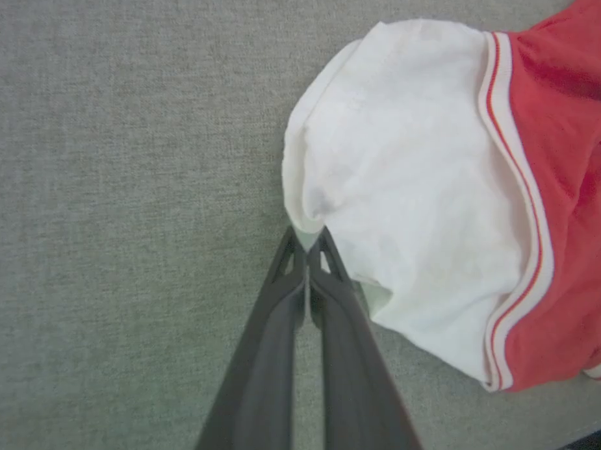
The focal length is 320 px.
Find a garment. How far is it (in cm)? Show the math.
Position in the image: (496, 165)
Endpoints: (497, 32), (497, 389)
Apparent span = 389 - 32 = 357 px
True span ~ 16.1 cm
Distance from the camera = focal length * true span / apparent span = 320 * 16.1 / 357 = 14.4 cm
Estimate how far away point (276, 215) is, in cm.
13.1
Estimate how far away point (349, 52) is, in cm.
14.1
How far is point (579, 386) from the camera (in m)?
0.15
